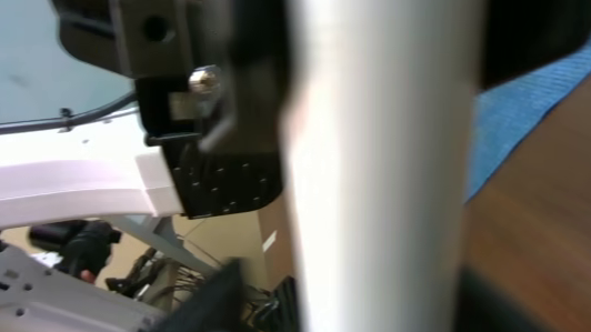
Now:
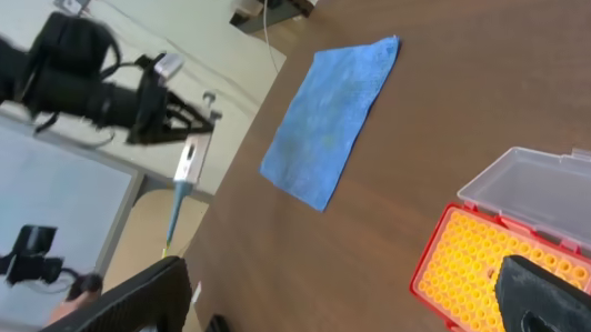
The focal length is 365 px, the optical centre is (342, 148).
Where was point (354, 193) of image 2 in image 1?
[505, 210]
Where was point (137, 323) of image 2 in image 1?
on the gripper
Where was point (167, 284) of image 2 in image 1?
on the gripper
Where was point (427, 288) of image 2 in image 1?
out of view
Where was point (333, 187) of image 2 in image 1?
[473, 191]
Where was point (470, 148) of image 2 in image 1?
out of view
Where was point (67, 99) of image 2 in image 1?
moved
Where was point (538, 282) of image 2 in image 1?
on the gripper
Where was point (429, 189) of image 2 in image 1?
out of view
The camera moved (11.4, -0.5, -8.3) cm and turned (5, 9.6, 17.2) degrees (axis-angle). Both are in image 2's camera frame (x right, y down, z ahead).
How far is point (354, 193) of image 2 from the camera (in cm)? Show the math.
Match in image 1: (505, 210)
Lens distortion: small
Corrected for the turn = (505, 210) rotated by (-5, -9.6, -17.2) degrees = (453, 198)
Shift in x = 453 - 354 = 99 px
Pixels from centre = 453 - 342 = 111 px
Depth = (focal length * move right - pixels from centre * move ahead) / shift = (365 * 11.4 - 111 * (-8.3)) / 99 = (4161 - (-921.3)) / 99 = 5082.3 / 99 = 51.3 cm
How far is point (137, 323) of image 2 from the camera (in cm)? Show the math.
Match in image 1: it moves with the camera, so can't triangulate
Estimated depth: about 7.4 cm
